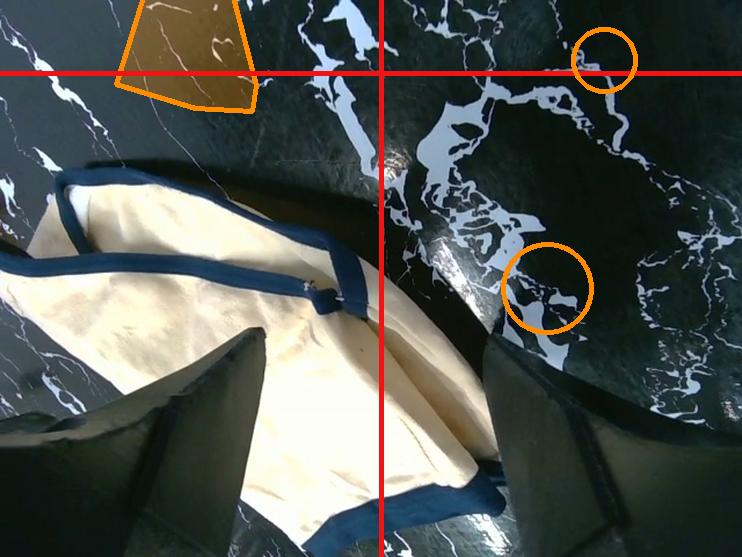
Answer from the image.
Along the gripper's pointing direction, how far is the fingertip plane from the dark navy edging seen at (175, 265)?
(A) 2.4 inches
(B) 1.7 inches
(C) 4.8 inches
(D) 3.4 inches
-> B
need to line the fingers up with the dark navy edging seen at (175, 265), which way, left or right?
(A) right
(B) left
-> B
